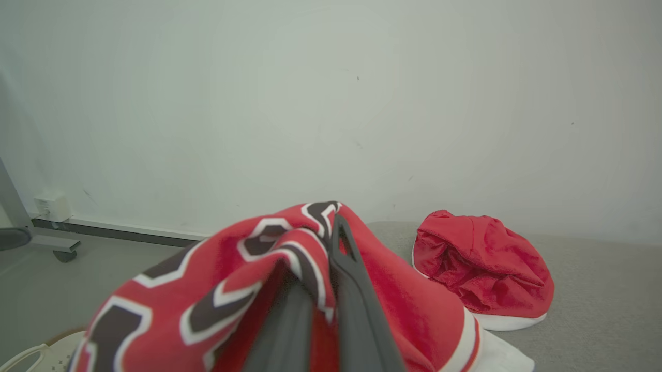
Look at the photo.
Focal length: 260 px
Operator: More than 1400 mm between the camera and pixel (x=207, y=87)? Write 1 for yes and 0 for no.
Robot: 0
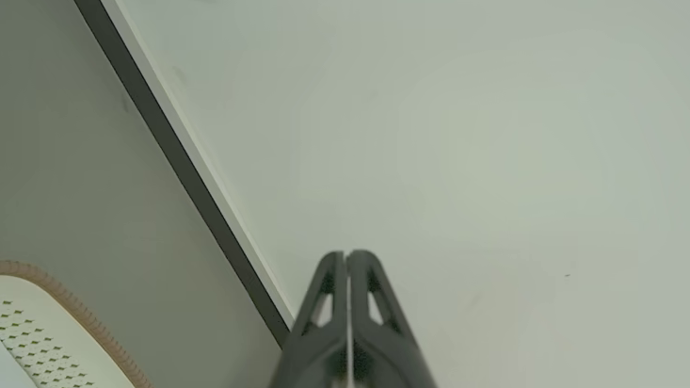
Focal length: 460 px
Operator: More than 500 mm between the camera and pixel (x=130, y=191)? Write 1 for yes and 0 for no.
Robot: 1
